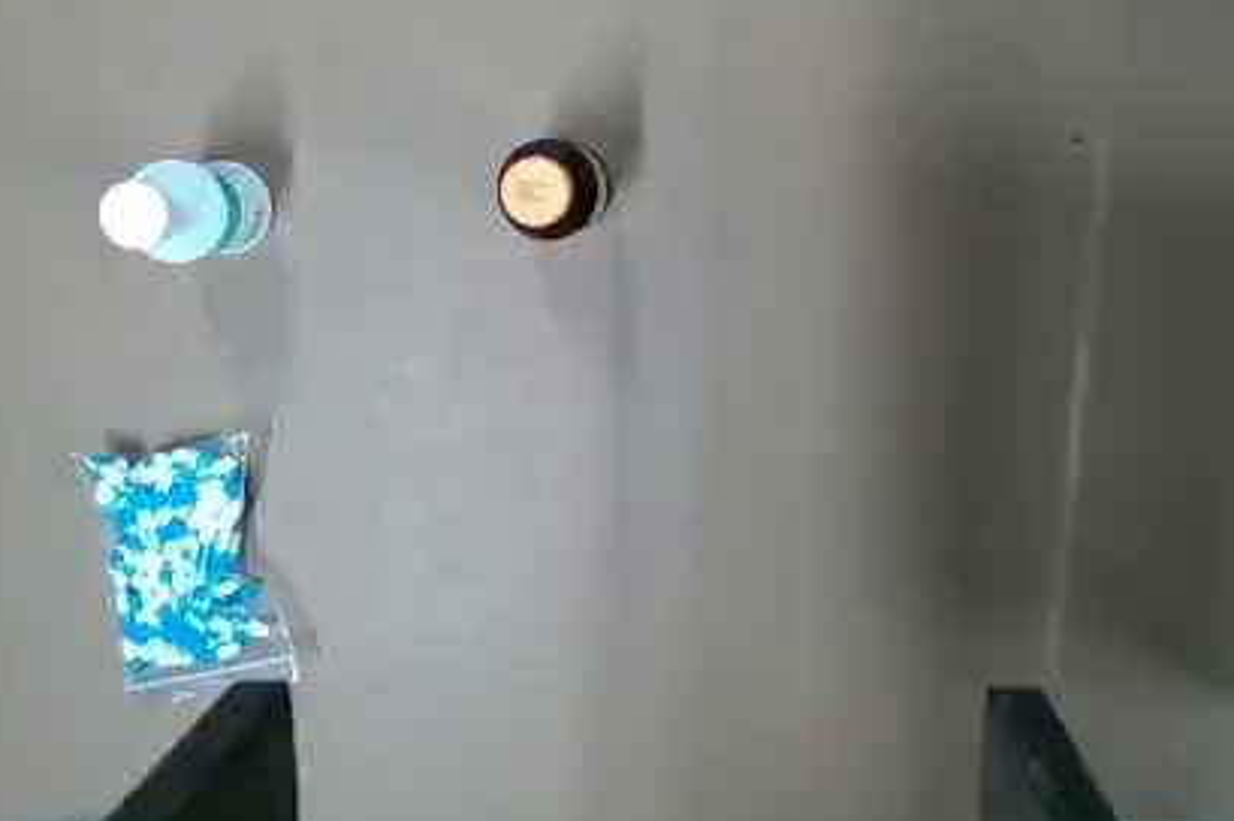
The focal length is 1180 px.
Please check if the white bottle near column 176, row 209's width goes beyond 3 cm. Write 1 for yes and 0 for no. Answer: 1
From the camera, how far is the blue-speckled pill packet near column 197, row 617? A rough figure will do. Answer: 60 cm
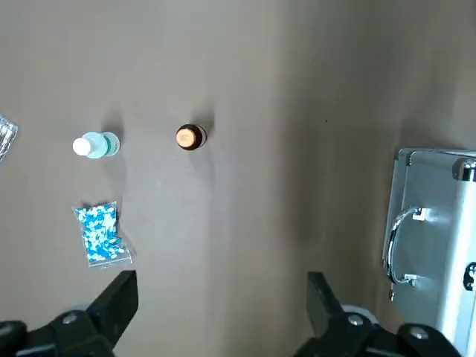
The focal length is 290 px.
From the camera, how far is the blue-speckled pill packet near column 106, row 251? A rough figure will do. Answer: 59 cm
